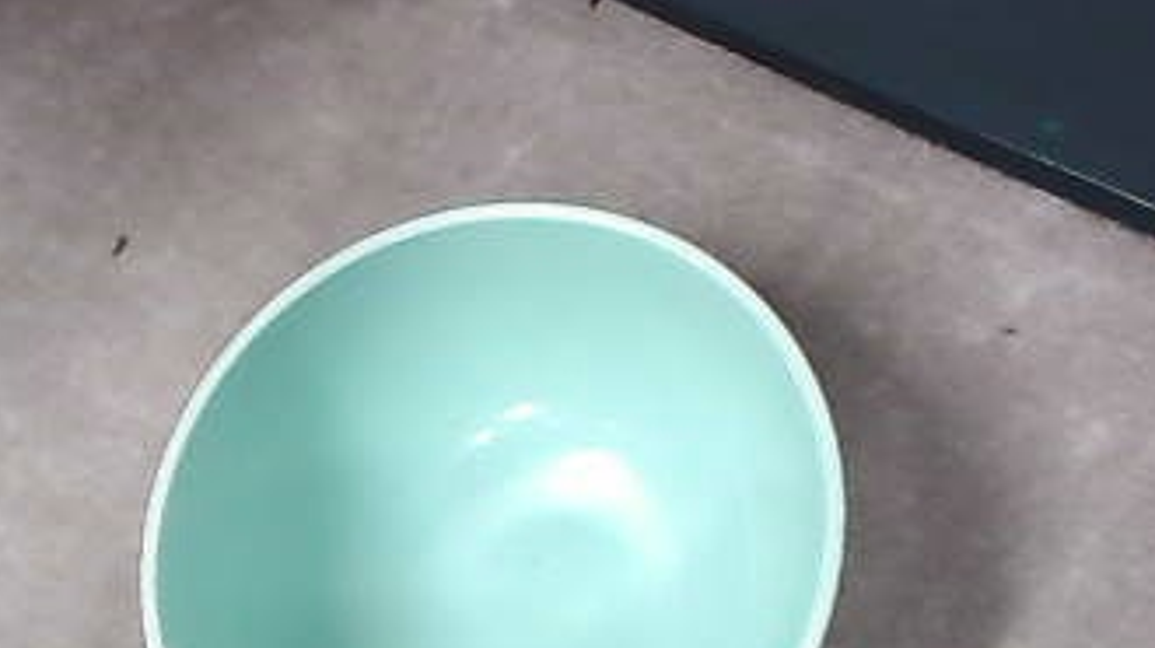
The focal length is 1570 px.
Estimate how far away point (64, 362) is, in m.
0.37
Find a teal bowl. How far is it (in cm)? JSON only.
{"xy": [498, 509], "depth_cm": 31.4}
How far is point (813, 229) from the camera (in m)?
0.32
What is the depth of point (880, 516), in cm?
29.5
